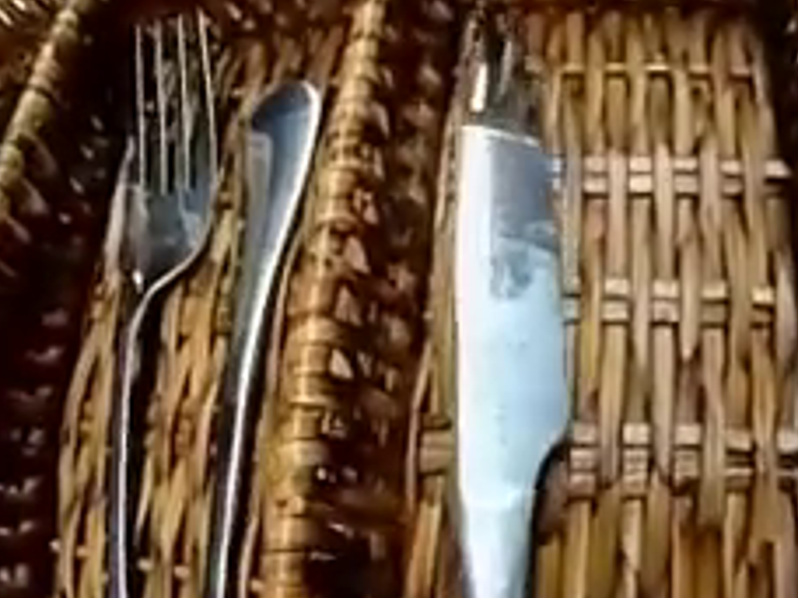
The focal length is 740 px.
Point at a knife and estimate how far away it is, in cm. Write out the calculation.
Location: (512, 375)
Edges: (456, 400), (568, 400)
Span in the image = 568 - 456 = 112 px
Physical span: about 1.9 cm
Depth = focal length * physical span / span in the image = 740 * 1.9 / 112 = 12.6 cm
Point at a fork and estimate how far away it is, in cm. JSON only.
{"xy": [169, 180], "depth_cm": 16.7}
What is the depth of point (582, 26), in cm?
16.0
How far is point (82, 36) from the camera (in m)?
0.15
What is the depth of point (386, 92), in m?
0.13
